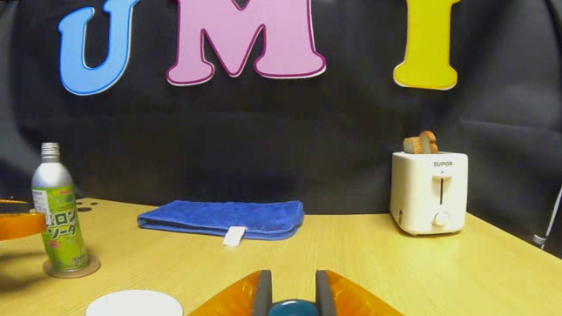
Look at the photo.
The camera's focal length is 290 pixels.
The surface at 110,155 — depth in centimeters?
=> 73.9 cm
The surface at 383,21 — depth in centimeters?
=> 54.4 cm
The surface at 413,43 — depth in centimeters?
=> 54.1 cm
The surface at 202,277 — depth in centimeters?
=> 35.6 cm
The surface at 313,250 — depth in centimeters?
=> 46.8 cm
The surface at 515,257 — depth in centimeters?
=> 29.5 cm
How far would I have to move to get from the surface at 515,257 to the surface at 313,250 in a straight line in centimeters?
=> 35.5 cm
